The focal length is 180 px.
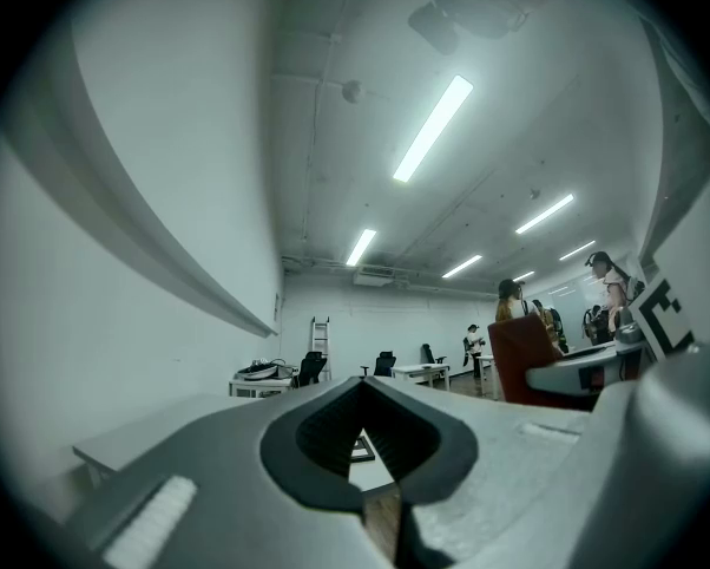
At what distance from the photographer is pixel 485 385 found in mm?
3033

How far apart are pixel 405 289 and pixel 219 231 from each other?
4665 mm

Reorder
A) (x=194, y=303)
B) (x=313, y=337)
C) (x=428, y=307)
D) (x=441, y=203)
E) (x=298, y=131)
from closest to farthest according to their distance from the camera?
(x=194, y=303) < (x=298, y=131) < (x=441, y=203) < (x=313, y=337) < (x=428, y=307)

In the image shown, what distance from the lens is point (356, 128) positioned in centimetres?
158.1

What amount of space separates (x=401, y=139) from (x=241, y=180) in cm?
176.9

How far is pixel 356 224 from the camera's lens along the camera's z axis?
3137 millimetres

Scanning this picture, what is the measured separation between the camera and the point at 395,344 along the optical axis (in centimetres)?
431.4

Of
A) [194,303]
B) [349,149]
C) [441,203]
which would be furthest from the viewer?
[441,203]

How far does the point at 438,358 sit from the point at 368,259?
3.227 meters

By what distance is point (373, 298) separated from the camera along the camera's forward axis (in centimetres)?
457.3

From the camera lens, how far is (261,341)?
2.590 m

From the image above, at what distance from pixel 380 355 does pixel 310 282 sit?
2.349 meters

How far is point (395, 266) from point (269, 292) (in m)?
3.277

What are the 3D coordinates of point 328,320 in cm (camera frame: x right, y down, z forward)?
(-60.3, 81.6, 395.3)

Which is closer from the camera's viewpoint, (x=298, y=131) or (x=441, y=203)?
(x=298, y=131)

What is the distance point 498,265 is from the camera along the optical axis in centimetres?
494.1

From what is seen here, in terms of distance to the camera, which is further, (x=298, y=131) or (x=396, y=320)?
(x=396, y=320)

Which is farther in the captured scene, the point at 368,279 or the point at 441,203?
the point at 368,279

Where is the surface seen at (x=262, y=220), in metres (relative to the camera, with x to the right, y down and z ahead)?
(-1.072, -0.746, 1.869)

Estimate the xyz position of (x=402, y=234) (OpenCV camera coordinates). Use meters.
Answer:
(0.956, -1.012, 3.433)

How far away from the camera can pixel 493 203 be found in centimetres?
263.8

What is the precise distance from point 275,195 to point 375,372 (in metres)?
3.741

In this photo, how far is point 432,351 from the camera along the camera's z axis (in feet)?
14.954
